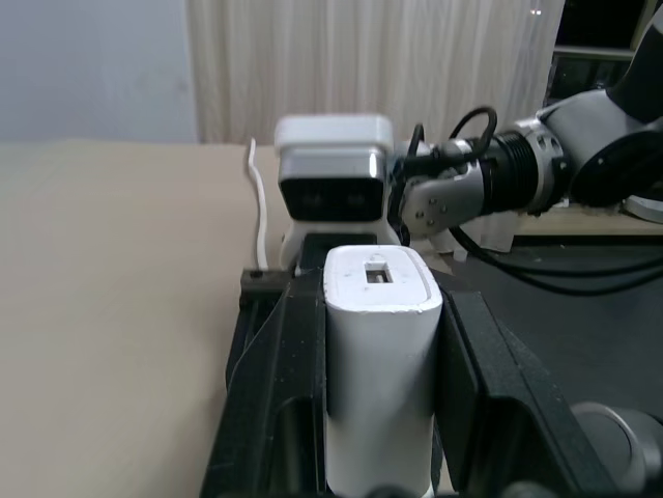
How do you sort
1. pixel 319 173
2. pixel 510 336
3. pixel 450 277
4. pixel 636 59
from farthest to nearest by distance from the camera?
1. pixel 636 59
2. pixel 319 173
3. pixel 450 277
4. pixel 510 336

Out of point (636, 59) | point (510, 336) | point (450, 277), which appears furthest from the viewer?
point (636, 59)

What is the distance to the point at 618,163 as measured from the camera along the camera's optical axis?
26.0cm

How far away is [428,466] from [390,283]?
4.0 cm

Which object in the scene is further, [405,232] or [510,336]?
[405,232]

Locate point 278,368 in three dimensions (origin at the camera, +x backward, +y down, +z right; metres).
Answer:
(-0.062, 0.018, -0.008)

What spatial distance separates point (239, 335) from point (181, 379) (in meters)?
0.05

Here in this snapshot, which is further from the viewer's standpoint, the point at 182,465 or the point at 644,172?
the point at 644,172

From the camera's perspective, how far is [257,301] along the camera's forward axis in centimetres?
18.8

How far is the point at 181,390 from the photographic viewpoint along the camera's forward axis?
187 mm

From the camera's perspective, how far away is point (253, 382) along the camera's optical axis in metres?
0.06

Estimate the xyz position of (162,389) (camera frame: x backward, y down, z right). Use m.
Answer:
(-0.187, 0.064, -0.078)

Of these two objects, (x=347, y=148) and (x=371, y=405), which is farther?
(x=347, y=148)

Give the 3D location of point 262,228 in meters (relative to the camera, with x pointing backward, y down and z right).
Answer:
(-0.358, -0.019, -0.060)

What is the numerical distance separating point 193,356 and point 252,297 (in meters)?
0.05

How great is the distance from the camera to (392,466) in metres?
0.08

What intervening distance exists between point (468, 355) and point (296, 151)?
106 millimetres

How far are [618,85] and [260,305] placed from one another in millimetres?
273

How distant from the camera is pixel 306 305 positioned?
0.08m

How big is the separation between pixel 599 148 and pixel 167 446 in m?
0.30

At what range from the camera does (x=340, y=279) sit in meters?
0.08

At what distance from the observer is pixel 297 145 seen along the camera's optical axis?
15.0cm

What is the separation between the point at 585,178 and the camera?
270mm
